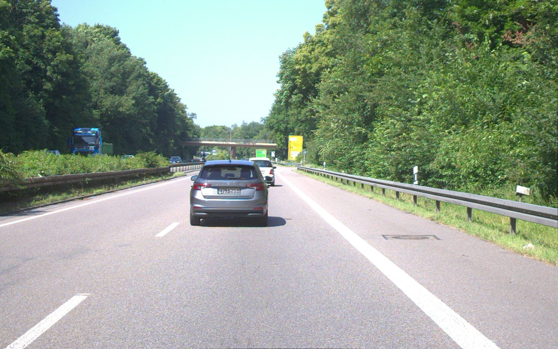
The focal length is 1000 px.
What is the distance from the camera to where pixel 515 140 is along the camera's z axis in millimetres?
28572

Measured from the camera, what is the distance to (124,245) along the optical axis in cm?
1711

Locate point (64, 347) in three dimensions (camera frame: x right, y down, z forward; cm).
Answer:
(-172, 141, 801)

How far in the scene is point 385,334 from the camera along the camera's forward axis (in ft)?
28.6

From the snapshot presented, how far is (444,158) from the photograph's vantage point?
33.2 m

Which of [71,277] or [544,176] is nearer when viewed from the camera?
[71,277]

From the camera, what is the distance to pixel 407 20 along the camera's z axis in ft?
155

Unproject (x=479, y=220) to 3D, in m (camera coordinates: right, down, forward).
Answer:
(4.62, 1.12, 22.75)

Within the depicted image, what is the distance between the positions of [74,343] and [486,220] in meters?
16.6

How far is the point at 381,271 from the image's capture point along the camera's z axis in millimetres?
13508

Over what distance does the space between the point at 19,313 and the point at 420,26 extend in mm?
36401

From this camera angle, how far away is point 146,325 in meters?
9.08

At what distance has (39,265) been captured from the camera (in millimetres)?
13834

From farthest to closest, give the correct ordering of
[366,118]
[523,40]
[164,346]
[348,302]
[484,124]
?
[366,118], [523,40], [484,124], [348,302], [164,346]

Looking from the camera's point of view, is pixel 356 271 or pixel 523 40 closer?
pixel 356 271

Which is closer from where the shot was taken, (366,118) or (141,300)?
(141,300)

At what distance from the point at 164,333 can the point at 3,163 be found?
59.6 feet

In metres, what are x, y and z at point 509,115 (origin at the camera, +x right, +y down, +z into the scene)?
(8.39, -1.99, 36.00)

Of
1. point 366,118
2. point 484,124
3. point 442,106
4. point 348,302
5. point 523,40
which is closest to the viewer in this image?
point 348,302

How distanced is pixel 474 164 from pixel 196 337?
74.6 feet

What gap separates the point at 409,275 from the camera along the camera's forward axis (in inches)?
511

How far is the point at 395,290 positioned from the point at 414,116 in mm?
29421

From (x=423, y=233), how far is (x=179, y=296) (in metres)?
10.1
